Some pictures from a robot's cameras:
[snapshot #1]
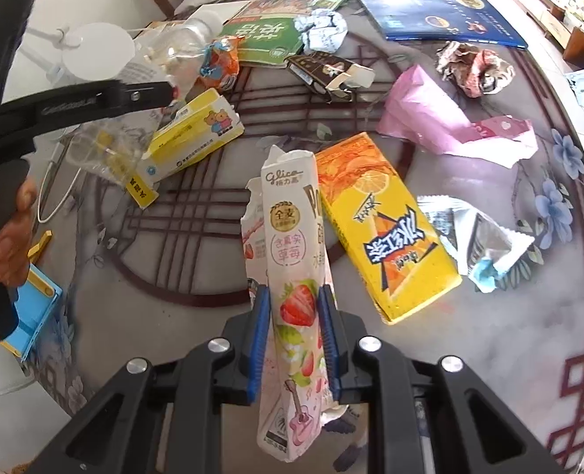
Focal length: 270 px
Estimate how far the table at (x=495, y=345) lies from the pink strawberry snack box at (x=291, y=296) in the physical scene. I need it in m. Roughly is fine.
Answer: 0.17 meters
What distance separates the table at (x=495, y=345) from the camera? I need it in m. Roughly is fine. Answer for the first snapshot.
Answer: 0.16 meters
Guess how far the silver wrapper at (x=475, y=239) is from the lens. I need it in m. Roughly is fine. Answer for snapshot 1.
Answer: 0.13 meters
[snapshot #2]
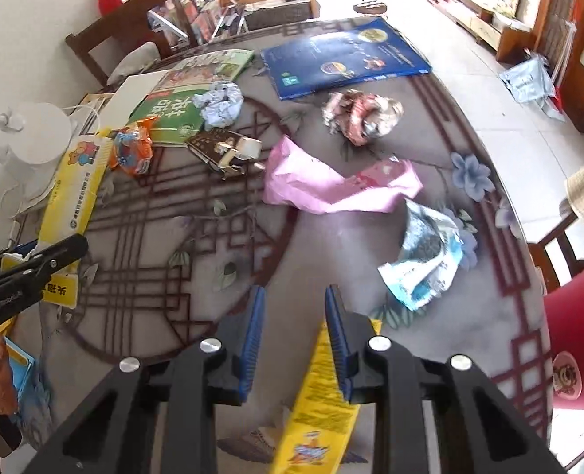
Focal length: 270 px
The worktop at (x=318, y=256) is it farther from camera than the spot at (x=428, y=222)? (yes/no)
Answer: yes
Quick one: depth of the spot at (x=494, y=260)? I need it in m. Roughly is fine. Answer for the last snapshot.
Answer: 0.21 meters
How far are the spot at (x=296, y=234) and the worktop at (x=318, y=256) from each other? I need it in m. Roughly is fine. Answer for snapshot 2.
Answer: 0.03 meters
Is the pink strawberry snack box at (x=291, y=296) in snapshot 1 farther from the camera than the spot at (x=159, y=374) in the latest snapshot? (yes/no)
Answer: yes
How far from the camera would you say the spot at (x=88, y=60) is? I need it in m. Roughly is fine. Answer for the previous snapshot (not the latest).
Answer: 0.32 meters
